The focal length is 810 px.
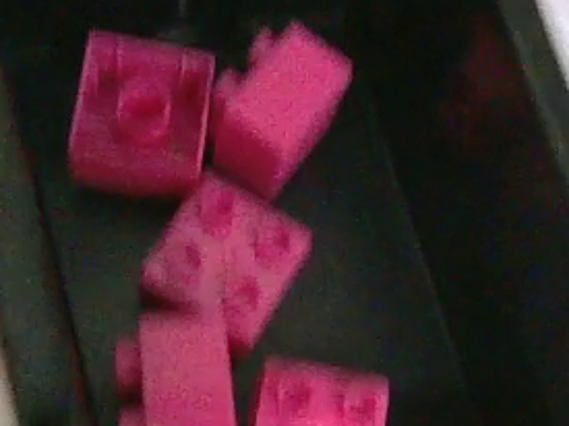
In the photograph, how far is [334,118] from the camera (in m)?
0.24

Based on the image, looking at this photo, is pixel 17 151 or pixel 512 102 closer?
pixel 17 151

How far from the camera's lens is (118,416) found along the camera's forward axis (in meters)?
0.19

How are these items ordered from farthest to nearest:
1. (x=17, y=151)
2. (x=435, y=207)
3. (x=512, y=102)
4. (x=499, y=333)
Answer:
(x=435, y=207)
(x=499, y=333)
(x=512, y=102)
(x=17, y=151)

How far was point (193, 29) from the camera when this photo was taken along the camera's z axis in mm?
237

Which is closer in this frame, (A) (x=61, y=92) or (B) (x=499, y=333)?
(B) (x=499, y=333)

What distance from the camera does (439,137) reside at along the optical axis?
0.684ft

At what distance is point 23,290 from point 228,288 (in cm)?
7.0

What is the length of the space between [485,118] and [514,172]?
0.050 feet

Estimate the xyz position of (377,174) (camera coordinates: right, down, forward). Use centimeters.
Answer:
(2.8, -1.1, 23.8)

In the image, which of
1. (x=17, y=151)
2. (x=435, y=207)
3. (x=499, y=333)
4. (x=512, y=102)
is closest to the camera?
(x=17, y=151)

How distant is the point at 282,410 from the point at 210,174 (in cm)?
6.9

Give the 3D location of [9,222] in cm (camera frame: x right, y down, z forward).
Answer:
(-4.5, 0.2, 13.7)

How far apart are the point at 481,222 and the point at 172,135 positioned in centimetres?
8.0

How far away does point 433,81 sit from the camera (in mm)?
206

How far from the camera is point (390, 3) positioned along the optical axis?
0.22m

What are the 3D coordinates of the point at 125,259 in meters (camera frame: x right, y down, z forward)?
(-0.041, 0.012, 0.213)

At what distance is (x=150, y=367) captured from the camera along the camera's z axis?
0.575 ft

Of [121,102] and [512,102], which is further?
[121,102]

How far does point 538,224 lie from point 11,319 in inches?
4.28

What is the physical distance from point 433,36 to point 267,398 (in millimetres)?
97

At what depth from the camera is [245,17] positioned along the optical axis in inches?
9.42

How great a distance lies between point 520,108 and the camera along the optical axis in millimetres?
173
